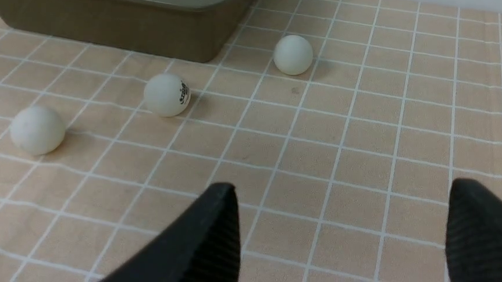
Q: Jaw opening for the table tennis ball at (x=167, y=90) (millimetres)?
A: Around 39 millimetres across.
